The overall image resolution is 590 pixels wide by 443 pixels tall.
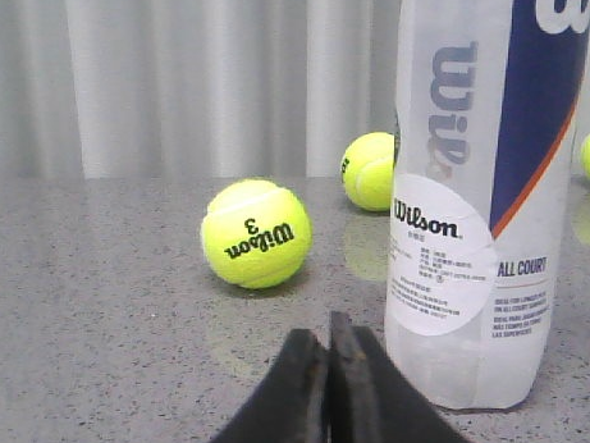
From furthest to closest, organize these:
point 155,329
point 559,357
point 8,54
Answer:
point 8,54, point 155,329, point 559,357

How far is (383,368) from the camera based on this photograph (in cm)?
10.1

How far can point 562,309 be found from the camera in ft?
1.201

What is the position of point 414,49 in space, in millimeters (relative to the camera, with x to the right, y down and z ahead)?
(45, -65, 237)

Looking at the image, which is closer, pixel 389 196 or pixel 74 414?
pixel 74 414

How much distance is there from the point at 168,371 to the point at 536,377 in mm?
178

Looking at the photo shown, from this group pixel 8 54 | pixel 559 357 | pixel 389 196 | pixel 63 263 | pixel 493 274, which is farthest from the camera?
pixel 8 54

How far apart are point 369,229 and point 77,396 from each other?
27.6 cm

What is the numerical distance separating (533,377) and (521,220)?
76 millimetres

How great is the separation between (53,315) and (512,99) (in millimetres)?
277

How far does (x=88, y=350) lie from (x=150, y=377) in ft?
0.151

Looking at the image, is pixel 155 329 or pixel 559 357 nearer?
pixel 559 357

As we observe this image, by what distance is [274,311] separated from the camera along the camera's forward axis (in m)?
0.368

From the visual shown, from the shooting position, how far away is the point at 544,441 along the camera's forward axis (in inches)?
9.99

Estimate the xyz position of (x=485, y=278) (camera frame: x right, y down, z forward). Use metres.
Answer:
(0.076, 0.023, 0.247)

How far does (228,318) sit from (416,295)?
134 mm

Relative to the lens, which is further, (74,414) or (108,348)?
(108,348)

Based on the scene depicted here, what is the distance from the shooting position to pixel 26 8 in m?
0.622

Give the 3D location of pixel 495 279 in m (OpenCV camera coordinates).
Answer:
(0.080, 0.023, 0.246)

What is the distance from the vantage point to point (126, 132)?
0.658 m

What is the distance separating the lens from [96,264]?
440 millimetres

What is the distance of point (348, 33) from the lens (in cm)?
63.7

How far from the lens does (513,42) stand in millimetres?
218
